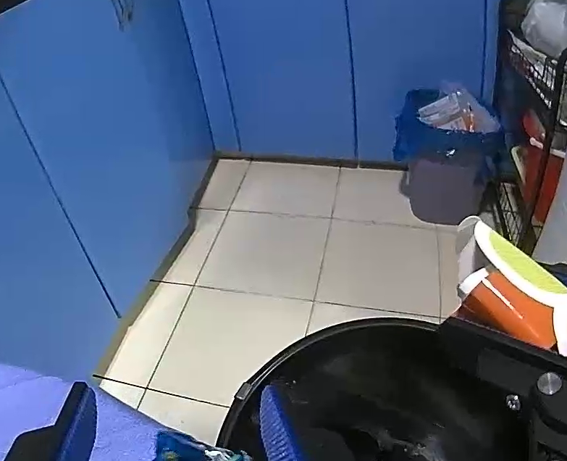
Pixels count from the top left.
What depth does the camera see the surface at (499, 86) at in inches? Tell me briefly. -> Maybe 40.6 in.
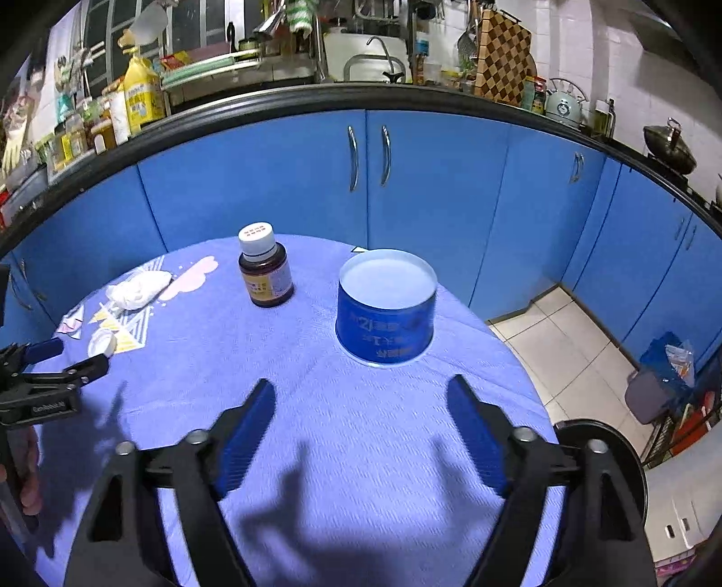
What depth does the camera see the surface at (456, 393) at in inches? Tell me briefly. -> Maybe 4.0 in.
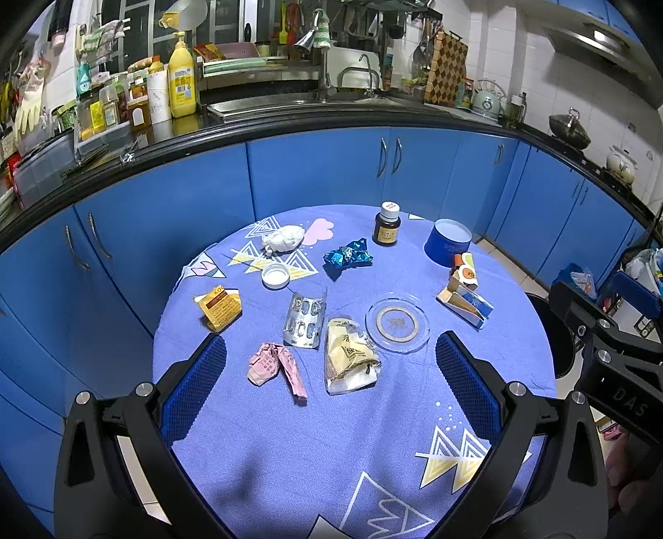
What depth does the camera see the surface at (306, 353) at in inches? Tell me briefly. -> Maybe 11.0 in.
